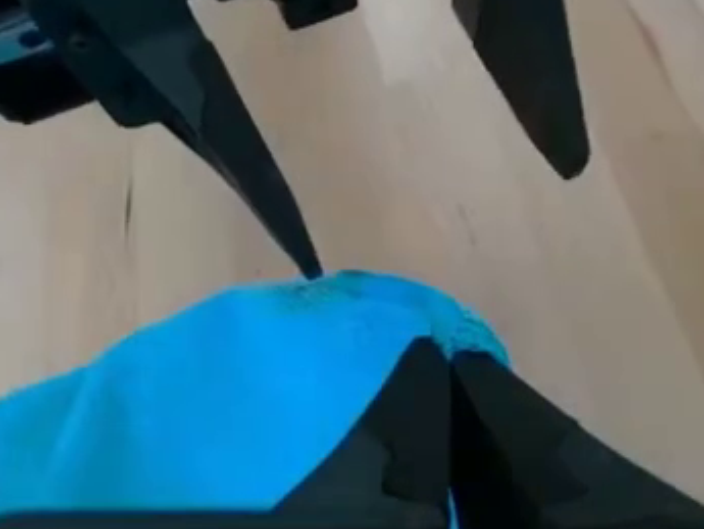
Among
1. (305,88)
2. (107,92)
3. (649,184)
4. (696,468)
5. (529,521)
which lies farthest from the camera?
(305,88)

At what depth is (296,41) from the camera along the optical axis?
0.378 metres

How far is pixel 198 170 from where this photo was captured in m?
0.348

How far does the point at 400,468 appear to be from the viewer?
0.063 metres

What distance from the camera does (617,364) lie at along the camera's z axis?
271 mm

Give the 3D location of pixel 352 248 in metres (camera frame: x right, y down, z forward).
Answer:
(0.000, -0.008, 0.314)

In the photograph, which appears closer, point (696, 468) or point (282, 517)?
point (282, 517)

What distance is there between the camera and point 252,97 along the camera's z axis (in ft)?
1.198

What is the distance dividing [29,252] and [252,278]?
120 millimetres

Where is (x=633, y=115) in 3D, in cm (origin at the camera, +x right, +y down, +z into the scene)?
(14.1, -7.5, 32.3)

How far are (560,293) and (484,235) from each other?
44 millimetres

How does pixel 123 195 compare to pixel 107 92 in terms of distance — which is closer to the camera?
pixel 107 92

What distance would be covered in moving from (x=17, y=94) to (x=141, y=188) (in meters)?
0.181

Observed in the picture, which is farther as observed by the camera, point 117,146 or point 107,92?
point 117,146

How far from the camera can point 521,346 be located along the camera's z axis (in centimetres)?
28.1

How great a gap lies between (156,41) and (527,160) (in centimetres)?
22.3

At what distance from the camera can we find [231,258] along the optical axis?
0.322 meters

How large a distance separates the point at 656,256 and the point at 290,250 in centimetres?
20.9

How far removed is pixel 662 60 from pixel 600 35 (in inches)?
1.37

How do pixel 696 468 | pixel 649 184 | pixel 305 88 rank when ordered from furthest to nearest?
pixel 305 88
pixel 649 184
pixel 696 468

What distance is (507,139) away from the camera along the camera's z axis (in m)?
0.328

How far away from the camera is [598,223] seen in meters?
0.300

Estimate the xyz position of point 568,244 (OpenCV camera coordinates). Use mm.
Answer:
(99, -9, 298)
